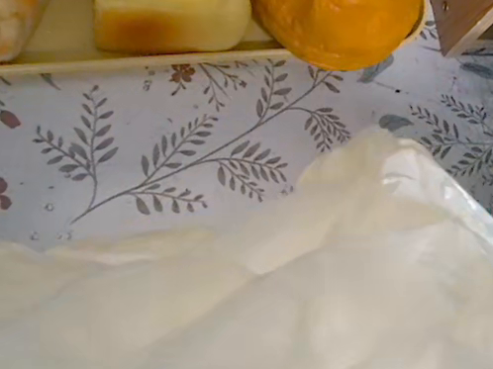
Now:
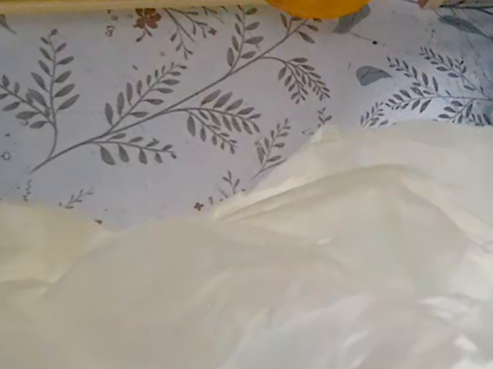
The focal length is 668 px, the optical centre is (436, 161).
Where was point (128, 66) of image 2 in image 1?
[163, 119]
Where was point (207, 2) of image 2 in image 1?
[238, 56]
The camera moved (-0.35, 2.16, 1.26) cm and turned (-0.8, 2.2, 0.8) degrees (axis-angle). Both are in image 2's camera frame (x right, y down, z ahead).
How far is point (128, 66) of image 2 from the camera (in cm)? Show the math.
In image 1: (163, 119)
Lens distortion: small, but non-square pixels can throw off triangulation
Estimated depth ≈ 33.9 cm
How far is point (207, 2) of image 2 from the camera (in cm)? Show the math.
In image 1: (238, 56)
Lens distortion: small, but non-square pixels can throw off triangulation
Estimated depth ≈ 35.6 cm
